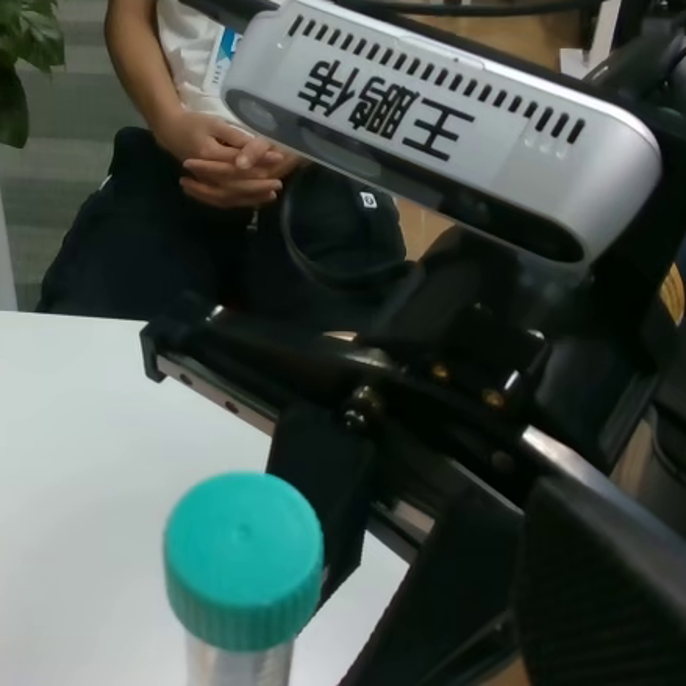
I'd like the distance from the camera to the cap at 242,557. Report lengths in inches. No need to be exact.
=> 5 inches
